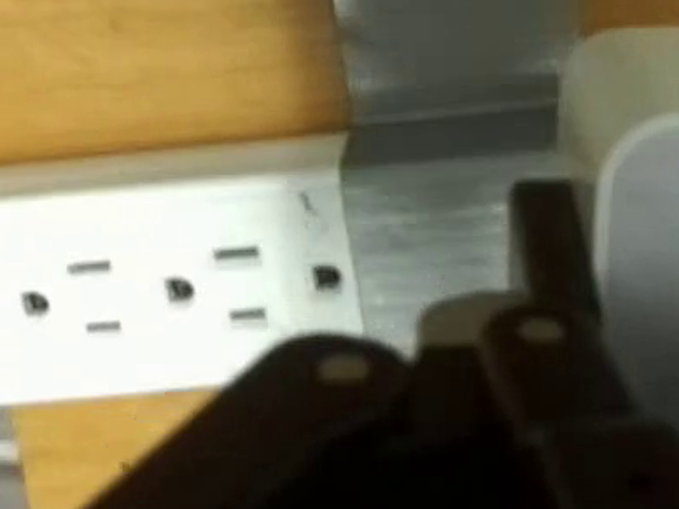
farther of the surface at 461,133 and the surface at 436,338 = The surface at 461,133.
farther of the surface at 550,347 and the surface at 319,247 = The surface at 319,247.
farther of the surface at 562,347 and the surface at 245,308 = The surface at 245,308.
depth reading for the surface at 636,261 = 14.0cm.
